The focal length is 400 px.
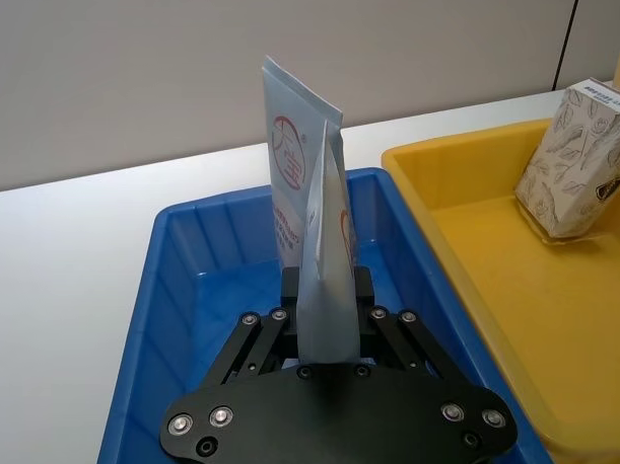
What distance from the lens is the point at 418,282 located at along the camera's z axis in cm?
24.1

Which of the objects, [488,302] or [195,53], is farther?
[195,53]

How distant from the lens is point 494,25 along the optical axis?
0.48 meters

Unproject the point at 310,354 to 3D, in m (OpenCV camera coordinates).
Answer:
(0.000, 0.042, 0.137)

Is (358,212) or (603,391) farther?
(358,212)

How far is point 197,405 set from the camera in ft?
0.36

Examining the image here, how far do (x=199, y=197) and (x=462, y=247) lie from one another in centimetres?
26.1

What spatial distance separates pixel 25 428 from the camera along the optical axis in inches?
9.91

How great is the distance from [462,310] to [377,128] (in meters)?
0.35

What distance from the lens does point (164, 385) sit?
9.09 inches

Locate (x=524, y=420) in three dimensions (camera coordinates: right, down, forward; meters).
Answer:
(0.086, 0.076, 0.158)

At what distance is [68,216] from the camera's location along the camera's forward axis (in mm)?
405

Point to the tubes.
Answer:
[307,241]

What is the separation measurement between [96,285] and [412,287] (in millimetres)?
258

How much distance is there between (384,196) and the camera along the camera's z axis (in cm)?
29.1

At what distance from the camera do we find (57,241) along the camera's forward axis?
378 millimetres

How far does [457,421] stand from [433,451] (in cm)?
1.2

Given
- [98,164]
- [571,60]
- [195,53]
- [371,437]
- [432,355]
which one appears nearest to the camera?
[371,437]
